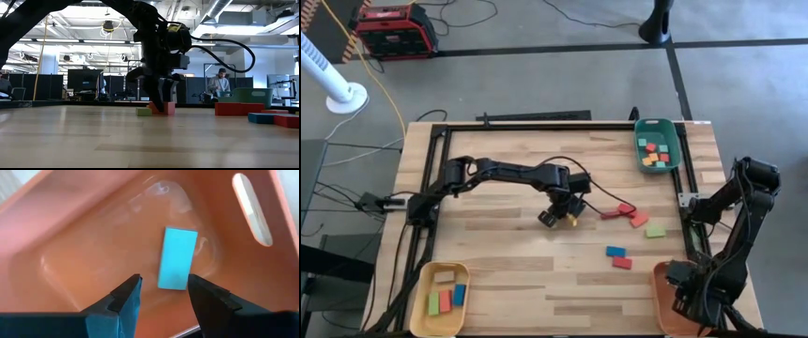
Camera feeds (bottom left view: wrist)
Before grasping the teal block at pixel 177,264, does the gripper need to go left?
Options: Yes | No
No
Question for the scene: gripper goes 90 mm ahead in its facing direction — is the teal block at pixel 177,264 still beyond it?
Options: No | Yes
No
